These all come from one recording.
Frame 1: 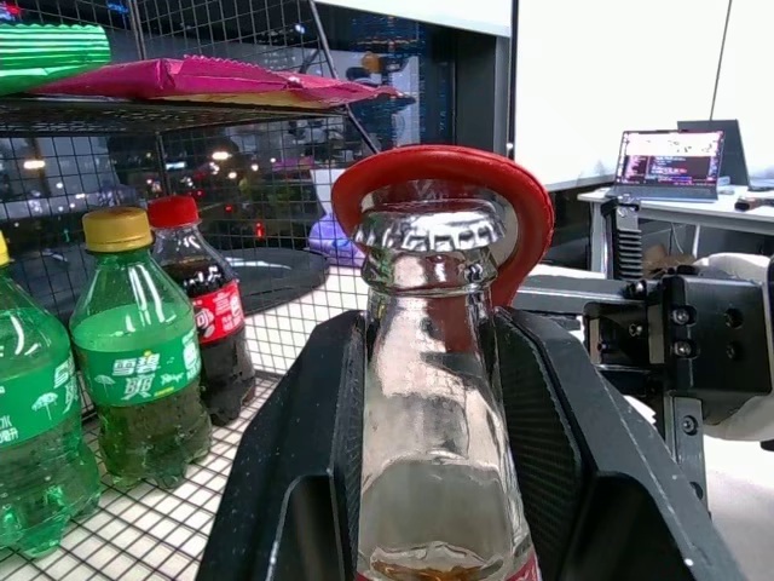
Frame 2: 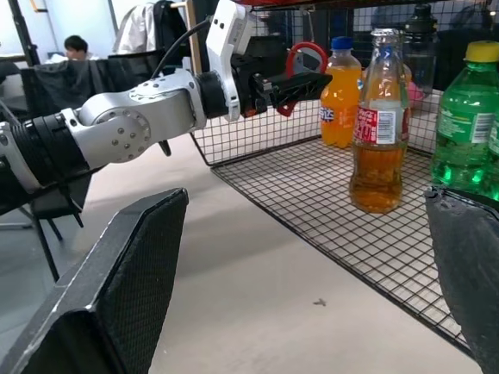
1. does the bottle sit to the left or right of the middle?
right
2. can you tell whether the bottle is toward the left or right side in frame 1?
left
